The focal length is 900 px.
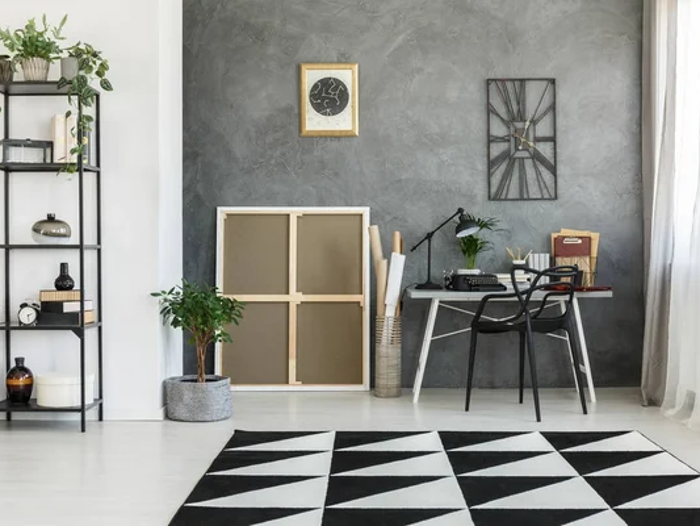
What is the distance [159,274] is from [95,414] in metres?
0.89

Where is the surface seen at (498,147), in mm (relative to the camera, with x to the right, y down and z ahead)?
(1020, -790, 6201)

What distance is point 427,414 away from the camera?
528 cm

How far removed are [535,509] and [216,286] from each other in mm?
3381

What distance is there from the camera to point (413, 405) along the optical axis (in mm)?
5608

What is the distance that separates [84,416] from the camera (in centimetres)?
480

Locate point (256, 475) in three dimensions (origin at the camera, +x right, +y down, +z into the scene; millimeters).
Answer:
(-400, 909, 3861)

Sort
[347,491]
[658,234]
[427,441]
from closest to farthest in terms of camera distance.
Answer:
1. [347,491]
2. [427,441]
3. [658,234]

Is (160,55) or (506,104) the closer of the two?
(160,55)

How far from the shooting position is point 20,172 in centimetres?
511

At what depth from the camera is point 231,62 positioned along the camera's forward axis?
20.4 feet

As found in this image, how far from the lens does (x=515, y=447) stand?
14.4 ft

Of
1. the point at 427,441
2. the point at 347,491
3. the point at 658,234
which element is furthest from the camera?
the point at 658,234

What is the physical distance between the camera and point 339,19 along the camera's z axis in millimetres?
6215

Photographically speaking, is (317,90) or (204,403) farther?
(317,90)

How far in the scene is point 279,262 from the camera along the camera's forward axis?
6.20m

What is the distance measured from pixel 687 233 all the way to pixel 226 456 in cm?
307

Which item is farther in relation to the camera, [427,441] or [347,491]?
[427,441]

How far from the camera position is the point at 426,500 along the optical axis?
3462mm

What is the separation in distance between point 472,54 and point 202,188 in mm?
2075

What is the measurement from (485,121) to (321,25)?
4.30ft

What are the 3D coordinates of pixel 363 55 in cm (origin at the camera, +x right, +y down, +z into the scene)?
(9, -143, 622)

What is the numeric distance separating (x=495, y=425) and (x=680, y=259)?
4.76 feet
